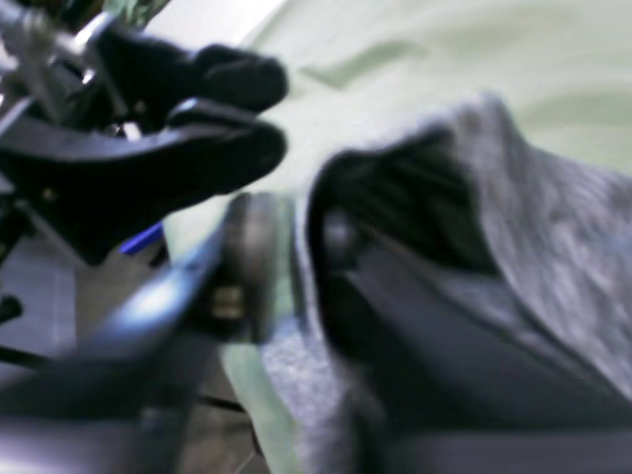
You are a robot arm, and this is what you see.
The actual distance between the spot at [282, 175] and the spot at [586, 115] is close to 8.3 inches.
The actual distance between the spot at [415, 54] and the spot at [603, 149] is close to 6.6 inches.
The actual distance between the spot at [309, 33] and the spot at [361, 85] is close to 5.6 inches.
